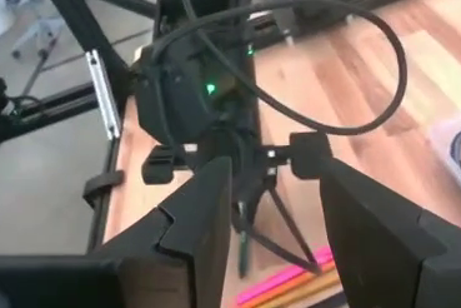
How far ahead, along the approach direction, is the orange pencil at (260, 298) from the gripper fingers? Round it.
About 19 centimeters, forward only.
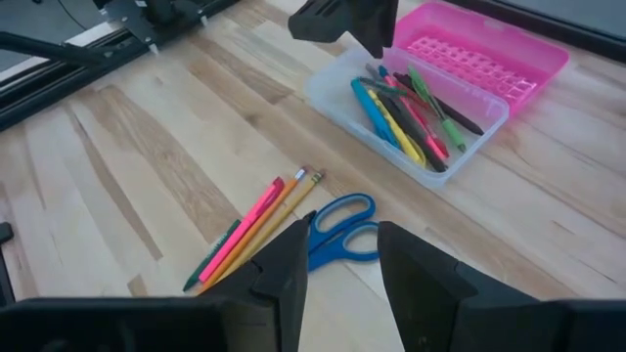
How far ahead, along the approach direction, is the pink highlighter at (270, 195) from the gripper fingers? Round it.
About 23 centimeters, forward only.
